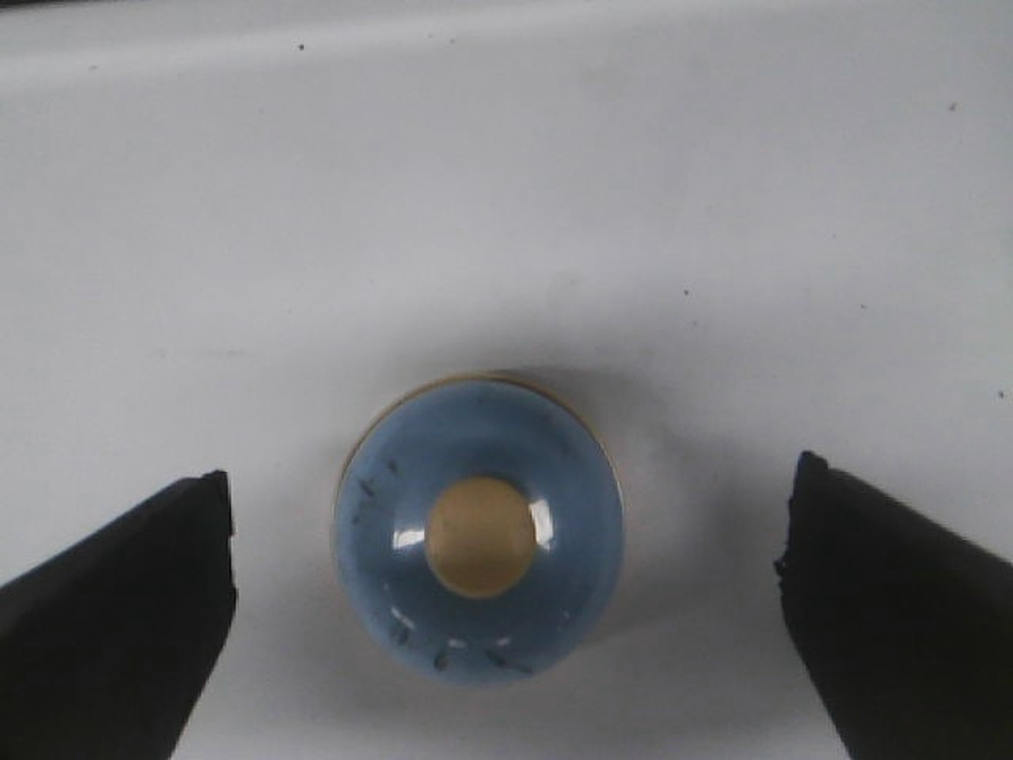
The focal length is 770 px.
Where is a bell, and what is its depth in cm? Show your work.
Position in the image: (478, 547)
Endpoints: (478, 376), (478, 683)
Apparent span = 683 − 376 = 307 px
True span ≈ 5.8 cm
Distance from the camera = focal length × true span ÷ apparent span = 770 × 5.8 ÷ 307 = 14.5 cm
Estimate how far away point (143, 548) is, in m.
0.083
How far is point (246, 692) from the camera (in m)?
0.173
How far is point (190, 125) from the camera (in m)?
0.192
